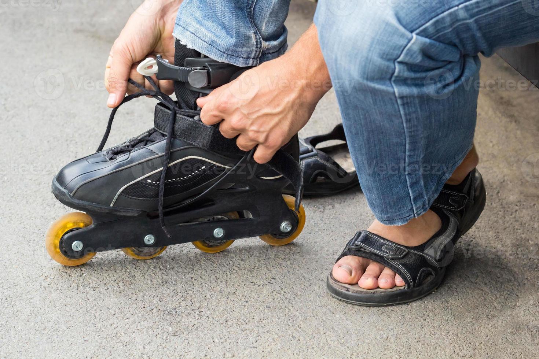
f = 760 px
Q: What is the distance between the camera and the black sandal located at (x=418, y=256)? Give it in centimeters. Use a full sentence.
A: In camera coordinates, the black sandal located at (x=418, y=256) has a depth of 88.4 centimeters.
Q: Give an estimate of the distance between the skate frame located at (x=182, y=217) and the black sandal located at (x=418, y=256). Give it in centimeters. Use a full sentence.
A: The segment joining the skate frame located at (x=182, y=217) and the black sandal located at (x=418, y=256) has a length of 28.1 centimeters.
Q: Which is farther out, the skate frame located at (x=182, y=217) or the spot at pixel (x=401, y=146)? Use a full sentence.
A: For the skate frame located at (x=182, y=217) versus the spot at pixel (x=401, y=146), the deeper object is the skate frame located at (x=182, y=217).
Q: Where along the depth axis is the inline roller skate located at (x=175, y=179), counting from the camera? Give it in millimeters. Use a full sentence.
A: The camera sees the inline roller skate located at (x=175, y=179) at a depth of 877 millimeters.
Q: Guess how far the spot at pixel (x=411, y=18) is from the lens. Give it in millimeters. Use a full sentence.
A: The spot at pixel (x=411, y=18) is at a depth of 718 millimeters.
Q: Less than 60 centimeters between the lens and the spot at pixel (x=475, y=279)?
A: Nope.
